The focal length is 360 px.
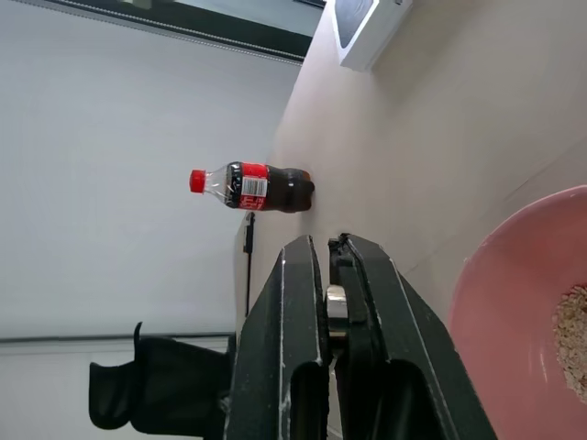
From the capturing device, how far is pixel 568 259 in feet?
0.503

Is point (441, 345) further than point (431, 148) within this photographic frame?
No

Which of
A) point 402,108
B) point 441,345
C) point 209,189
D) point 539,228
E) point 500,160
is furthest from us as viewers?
point 209,189

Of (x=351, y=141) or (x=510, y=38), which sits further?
(x=351, y=141)

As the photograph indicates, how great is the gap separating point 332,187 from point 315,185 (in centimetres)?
5.2

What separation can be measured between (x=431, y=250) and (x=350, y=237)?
18.4cm

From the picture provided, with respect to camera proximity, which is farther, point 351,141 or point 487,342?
point 351,141

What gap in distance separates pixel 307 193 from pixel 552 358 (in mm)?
332

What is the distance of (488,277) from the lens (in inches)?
6.66

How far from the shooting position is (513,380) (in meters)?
0.162

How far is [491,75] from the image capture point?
0.217m

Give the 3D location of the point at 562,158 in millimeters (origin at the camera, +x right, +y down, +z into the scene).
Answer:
(130, -29, 172)

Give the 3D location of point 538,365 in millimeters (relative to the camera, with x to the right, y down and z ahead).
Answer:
(112, 66, 162)

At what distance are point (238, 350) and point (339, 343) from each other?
0.058 feet

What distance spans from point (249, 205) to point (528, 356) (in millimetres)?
341

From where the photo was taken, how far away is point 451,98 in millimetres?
246

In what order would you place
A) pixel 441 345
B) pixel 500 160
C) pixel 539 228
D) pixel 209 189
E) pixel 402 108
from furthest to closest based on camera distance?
pixel 209 189, pixel 402 108, pixel 500 160, pixel 539 228, pixel 441 345

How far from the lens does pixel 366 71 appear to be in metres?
0.361

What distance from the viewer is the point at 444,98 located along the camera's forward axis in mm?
252

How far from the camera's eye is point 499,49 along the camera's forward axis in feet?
0.697

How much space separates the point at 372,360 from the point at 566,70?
0.192 m

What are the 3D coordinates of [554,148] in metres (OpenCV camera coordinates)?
(0.129, -0.035, 0.176)

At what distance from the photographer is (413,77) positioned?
289 mm
